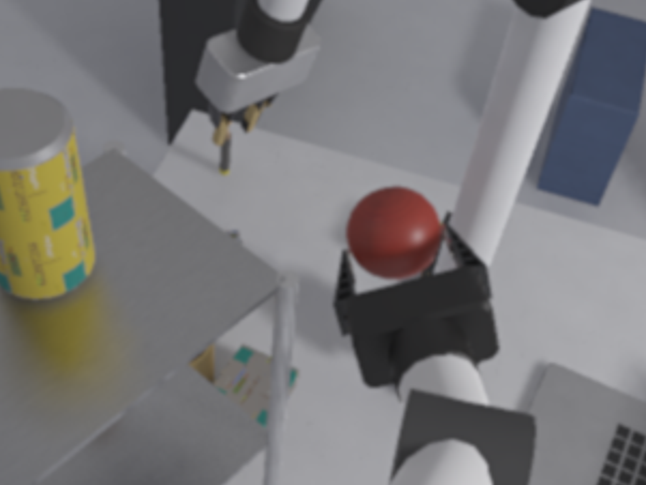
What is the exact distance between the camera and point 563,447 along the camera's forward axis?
1.069 m

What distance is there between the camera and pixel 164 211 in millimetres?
691

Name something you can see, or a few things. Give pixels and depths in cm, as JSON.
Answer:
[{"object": "can", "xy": [24, 189], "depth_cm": 55.6}]

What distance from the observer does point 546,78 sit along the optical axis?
761 mm

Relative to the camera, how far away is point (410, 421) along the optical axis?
0.589m

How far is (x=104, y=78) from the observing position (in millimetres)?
2438

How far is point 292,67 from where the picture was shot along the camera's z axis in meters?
1.147
